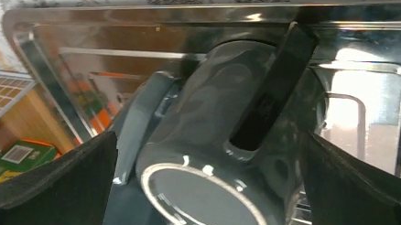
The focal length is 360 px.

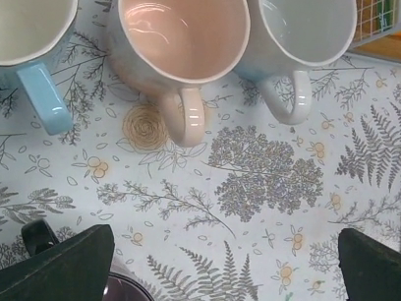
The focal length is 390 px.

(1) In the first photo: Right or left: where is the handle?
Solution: right
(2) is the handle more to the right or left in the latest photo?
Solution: left
